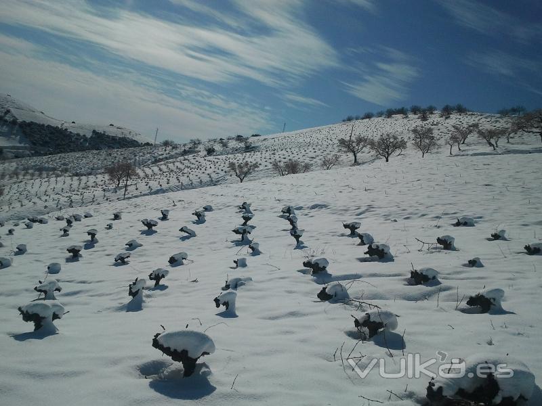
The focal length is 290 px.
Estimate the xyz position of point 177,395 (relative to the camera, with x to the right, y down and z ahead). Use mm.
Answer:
(-806, 1667, 2486)

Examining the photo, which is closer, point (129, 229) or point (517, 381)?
point (517, 381)

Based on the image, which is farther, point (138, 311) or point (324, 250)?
point (324, 250)

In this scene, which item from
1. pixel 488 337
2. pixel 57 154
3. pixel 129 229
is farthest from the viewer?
pixel 57 154

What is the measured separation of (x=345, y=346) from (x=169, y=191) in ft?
124

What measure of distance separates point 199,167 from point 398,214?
4411cm

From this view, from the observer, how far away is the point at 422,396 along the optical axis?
94.5 inches

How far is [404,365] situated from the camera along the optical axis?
2.90 m

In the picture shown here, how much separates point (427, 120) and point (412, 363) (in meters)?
75.6

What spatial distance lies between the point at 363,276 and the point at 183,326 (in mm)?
3559

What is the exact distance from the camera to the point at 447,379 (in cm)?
231

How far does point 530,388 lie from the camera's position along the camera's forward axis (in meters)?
2.13

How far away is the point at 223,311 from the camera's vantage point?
15.4ft

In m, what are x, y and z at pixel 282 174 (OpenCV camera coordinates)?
(1.58, -4.06, 40.53)

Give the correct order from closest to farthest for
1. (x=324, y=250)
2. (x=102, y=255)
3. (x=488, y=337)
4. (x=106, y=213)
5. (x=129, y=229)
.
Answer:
1. (x=488, y=337)
2. (x=324, y=250)
3. (x=102, y=255)
4. (x=129, y=229)
5. (x=106, y=213)

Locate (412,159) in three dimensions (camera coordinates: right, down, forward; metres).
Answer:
(11.93, -3.67, 24.16)

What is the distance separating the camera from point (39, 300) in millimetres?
6090

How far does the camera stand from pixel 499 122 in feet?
181

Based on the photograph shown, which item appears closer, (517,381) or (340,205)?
(517,381)

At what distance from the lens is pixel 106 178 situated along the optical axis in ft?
159

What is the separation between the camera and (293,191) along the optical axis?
61.2 feet

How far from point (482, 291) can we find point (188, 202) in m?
17.4

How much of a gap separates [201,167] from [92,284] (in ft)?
148
